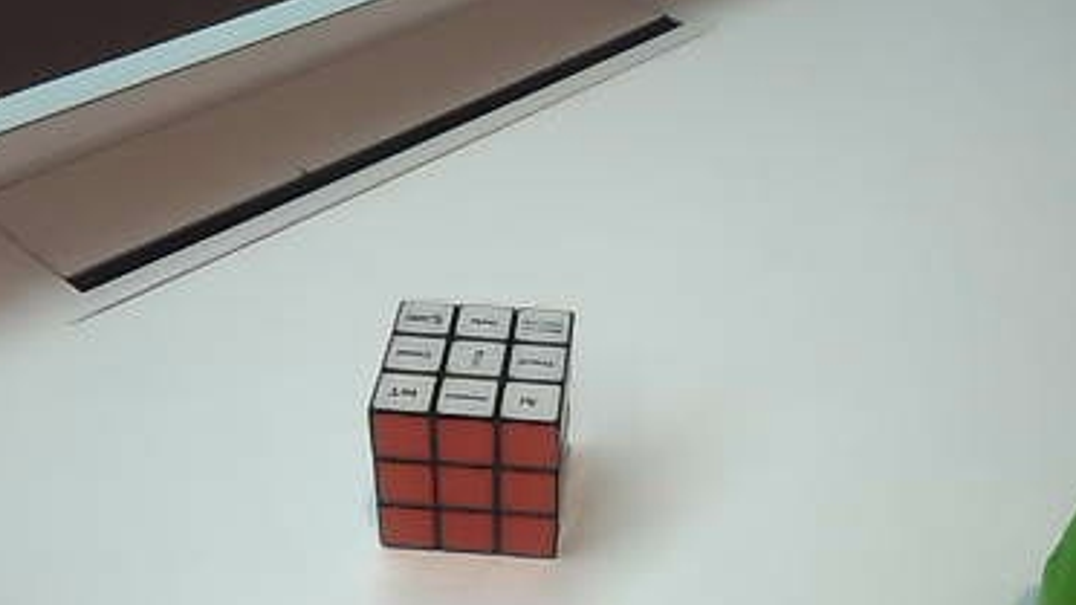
Can you estimate how wide the cube seen at (470, 398) actually is? Reply in plain English. -> Width-wise, the cube seen at (470, 398) comes in at 5.8 cm.
What is the distance between the camera and the cube seen at (470, 398)? Reply in plain English. -> From the lens, the cube seen at (470, 398) is about 38.6 cm away.
